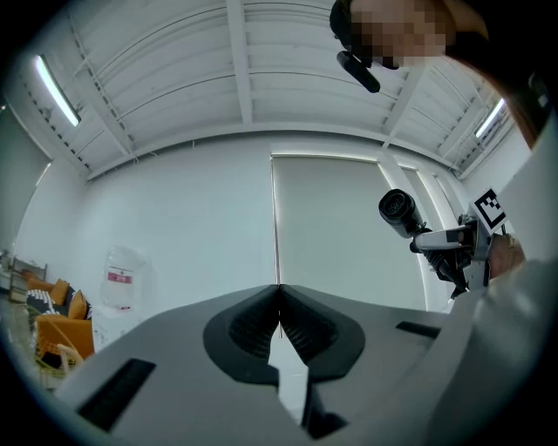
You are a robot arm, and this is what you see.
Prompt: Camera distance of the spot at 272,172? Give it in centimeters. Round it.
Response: 135 centimeters

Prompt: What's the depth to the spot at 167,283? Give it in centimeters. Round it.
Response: 81 centimeters

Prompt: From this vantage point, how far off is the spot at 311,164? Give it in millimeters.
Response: 1498 millimeters

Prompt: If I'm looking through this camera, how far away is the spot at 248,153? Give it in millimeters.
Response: 1431 millimeters

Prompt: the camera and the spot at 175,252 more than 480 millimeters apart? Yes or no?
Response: Yes

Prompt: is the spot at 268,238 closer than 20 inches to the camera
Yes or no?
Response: No

